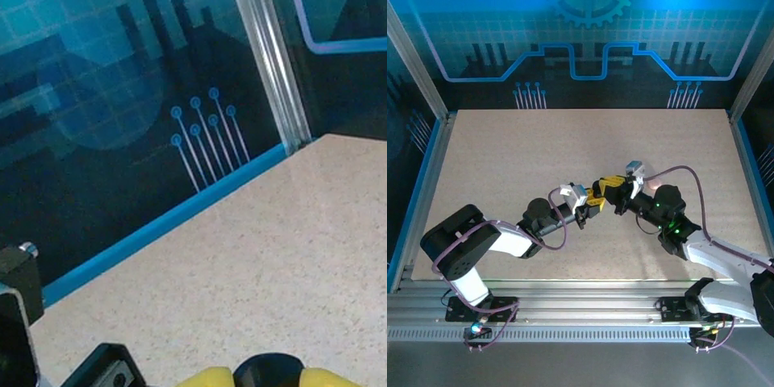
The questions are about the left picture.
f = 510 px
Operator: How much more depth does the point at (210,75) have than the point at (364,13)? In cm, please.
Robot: 15.5
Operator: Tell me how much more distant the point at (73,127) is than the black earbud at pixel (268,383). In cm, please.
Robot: 65.2
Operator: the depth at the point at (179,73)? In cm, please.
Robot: 79.9
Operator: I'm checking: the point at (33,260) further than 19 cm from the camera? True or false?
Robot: False
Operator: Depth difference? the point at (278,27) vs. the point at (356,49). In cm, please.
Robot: 11.3
